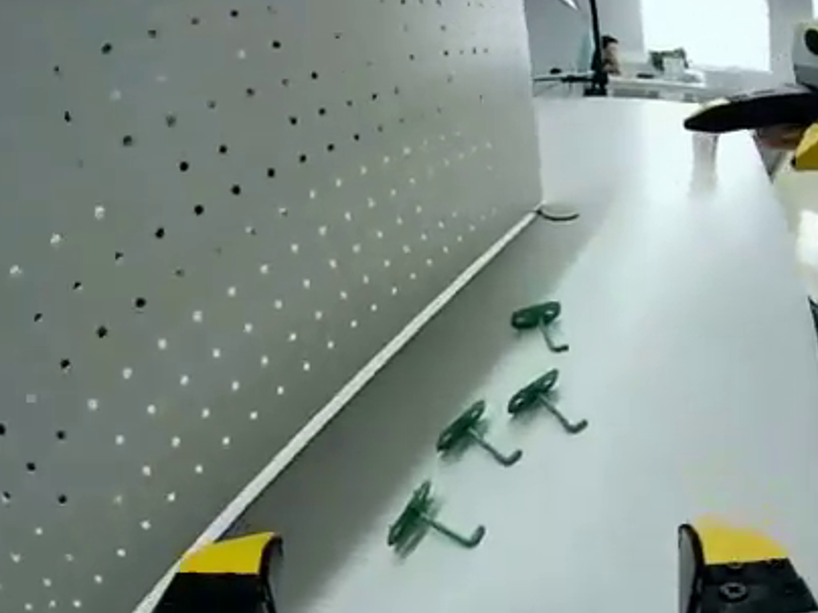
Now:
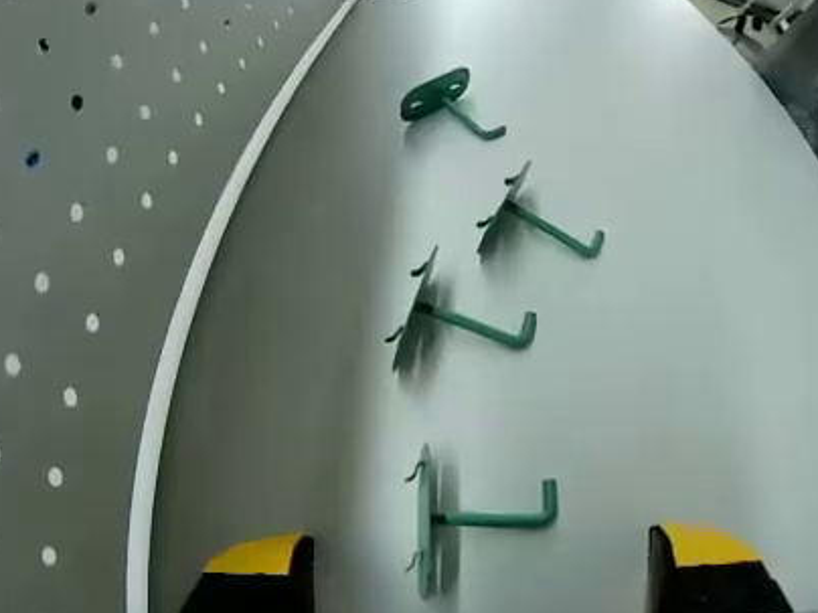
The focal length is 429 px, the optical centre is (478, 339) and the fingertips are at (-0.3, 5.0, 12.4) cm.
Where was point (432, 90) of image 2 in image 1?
[534, 312]
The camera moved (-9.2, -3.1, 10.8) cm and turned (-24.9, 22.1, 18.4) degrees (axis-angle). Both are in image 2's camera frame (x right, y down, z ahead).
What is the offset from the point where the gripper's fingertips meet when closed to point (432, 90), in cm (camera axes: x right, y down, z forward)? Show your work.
In image 1: (534, 312)
Lens distortion: large, but it mostly cancels out here
With the camera's turn undone = (534, 312) rotated by (24.9, -22.1, -18.4) degrees = (314, 112)
Disparity in x = 314 − 432 = -118 px
Pixels from centre = 314 − 478 = -164 px
Depth = (focal length × move right − pixels from centre × move ahead) / disparity = (429 × (-9.2) − (-164) × 10.8) / (-118) = (-3946.8 − (-1771.2)) / (-118) = -2175.6 / (-118) = 18.4 cm
Right of the camera ≈ -2.3 cm
Down from the camera ≈ -12.2 cm
From the fingertips = (right, down, depth) − fingertips = (-2.3, -12.2, 18.4) − (-0.3, 5.0, 12.4) = (-2.0, -17.2, 6.0) cm
Between the fingers? no
